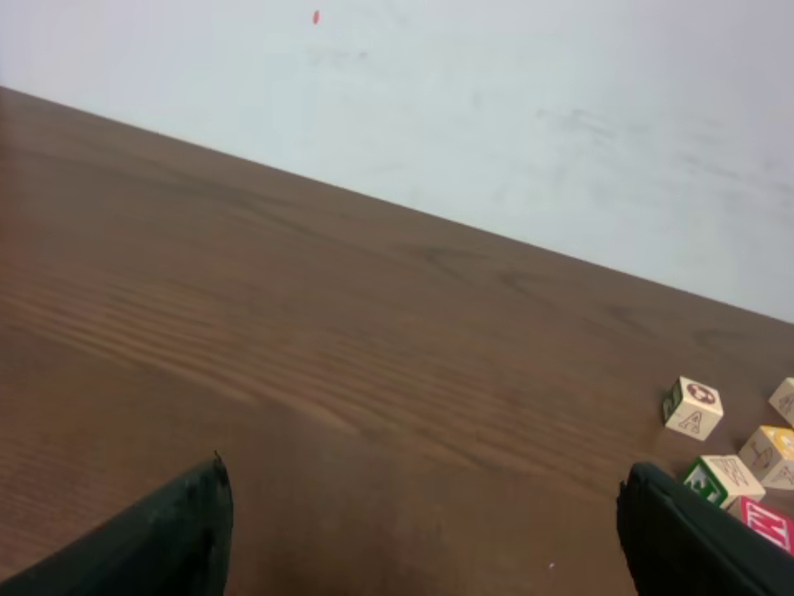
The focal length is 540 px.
1. In 3D, how far are the fingertips from the cream cube at pixel (778, 457)? No need to be exact.
About 36 cm from the cream cube at pixel (778, 457).
